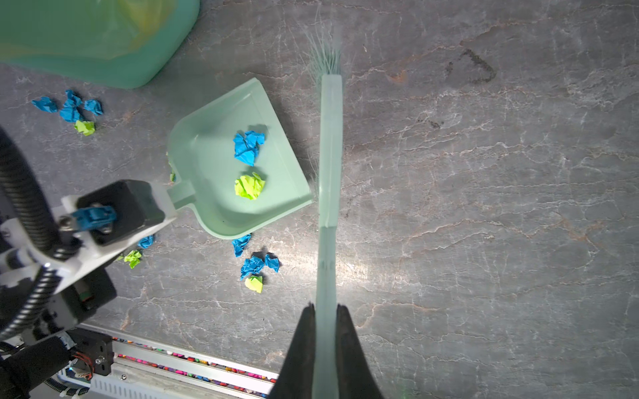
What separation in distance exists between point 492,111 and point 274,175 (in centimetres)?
25.3

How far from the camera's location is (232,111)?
272mm

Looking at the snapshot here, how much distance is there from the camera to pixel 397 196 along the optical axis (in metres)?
0.27

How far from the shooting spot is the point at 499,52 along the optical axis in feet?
0.77

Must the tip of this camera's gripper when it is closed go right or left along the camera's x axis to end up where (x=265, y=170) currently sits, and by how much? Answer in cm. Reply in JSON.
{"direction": "left", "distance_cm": 7.0}

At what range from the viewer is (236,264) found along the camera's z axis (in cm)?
32.9

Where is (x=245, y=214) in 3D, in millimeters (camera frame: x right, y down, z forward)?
(-99, 27, 286)

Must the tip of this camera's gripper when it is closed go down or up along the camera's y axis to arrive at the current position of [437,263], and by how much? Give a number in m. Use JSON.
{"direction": "down", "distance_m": 0.031}

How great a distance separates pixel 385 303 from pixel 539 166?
0.23m

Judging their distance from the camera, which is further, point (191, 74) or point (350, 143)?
point (191, 74)

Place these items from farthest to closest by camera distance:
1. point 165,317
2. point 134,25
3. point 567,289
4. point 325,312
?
point 165,317 → point 567,289 → point 134,25 → point 325,312

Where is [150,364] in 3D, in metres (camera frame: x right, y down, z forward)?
(-0.310, 0.290, 0.401)

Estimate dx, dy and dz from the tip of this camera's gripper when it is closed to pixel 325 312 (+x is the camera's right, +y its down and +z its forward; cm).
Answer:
(0.2, -0.8, -1.1)

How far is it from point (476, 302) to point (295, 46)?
0.37 meters

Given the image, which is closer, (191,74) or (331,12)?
(331,12)

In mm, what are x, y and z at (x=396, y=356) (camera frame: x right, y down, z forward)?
(98, 208, 302)

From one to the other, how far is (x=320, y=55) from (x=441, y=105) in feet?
0.49

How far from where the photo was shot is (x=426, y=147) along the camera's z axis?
26.0 centimetres

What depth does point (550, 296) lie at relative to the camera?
10.12 inches

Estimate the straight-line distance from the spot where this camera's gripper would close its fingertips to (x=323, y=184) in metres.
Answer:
0.05

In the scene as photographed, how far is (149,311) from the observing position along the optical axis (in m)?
0.37

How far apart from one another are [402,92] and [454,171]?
0.341 ft

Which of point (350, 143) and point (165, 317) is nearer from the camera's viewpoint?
point (350, 143)

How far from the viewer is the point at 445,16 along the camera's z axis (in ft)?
0.78

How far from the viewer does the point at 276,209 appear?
0.28 metres

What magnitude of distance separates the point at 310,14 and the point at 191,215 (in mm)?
299

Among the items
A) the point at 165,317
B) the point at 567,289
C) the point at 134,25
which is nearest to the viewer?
the point at 134,25
